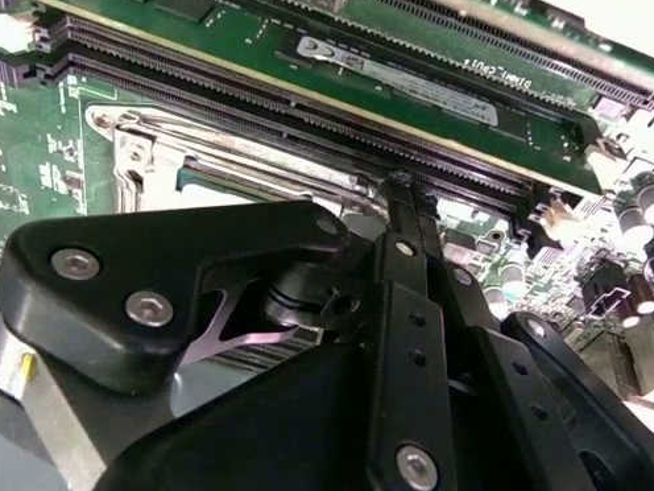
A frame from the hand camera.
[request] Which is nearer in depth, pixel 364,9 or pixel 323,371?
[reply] pixel 323,371
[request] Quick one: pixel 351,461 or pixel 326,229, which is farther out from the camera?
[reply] pixel 326,229
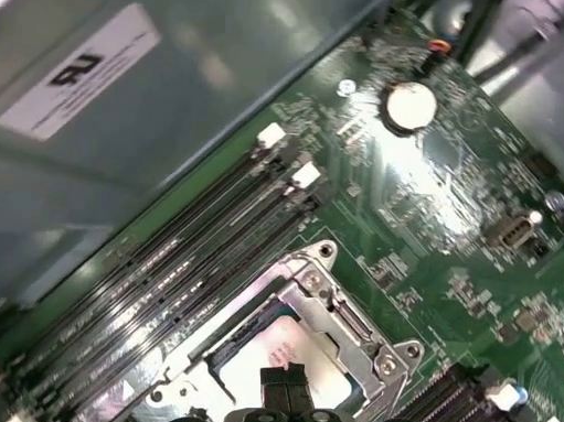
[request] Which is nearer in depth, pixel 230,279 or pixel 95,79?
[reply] pixel 95,79
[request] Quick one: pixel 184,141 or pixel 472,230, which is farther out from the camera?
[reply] pixel 472,230
